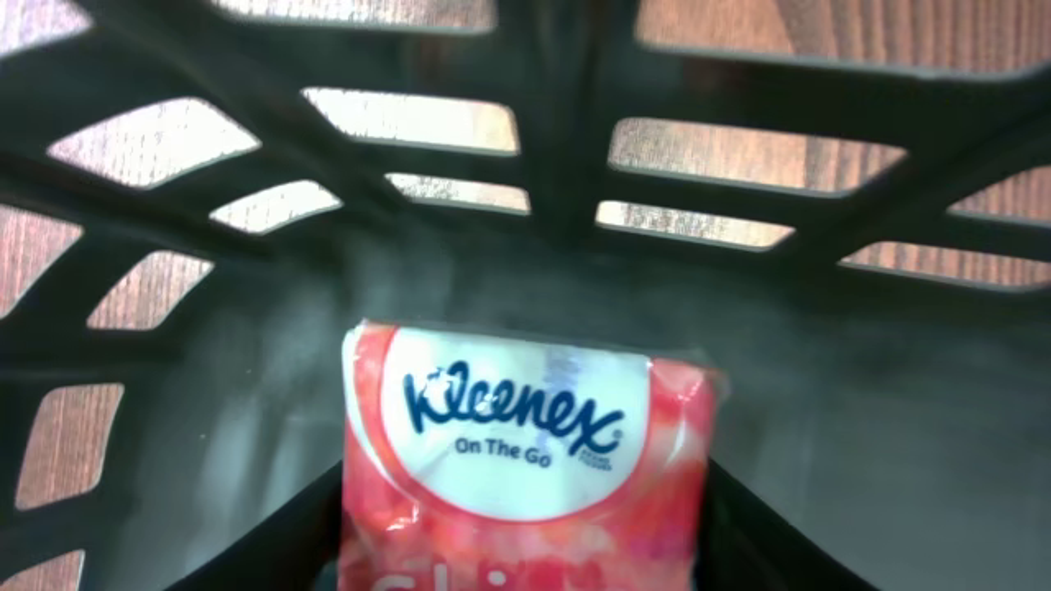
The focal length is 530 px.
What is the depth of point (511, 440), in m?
0.070
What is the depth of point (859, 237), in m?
0.069
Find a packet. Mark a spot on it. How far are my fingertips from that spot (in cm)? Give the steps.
Where the fingertips would meet: at (521, 485), depth: about 9.5 cm
Packet: at (527, 460), depth: about 7.0 cm
Forward = object depth - fingertip depth = 7.0 - 9.5 = -2.5 cm
Right of the fingertips: about 0.1 cm
Down from the fingertips: about -1.2 cm
Straight-line distance = sqrt(forward^2 + right^2 + down^2) = sqrt((-2.5)^2 + 0.1^2 + (-1.2)^2) = 2.8 cm
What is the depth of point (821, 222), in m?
0.067
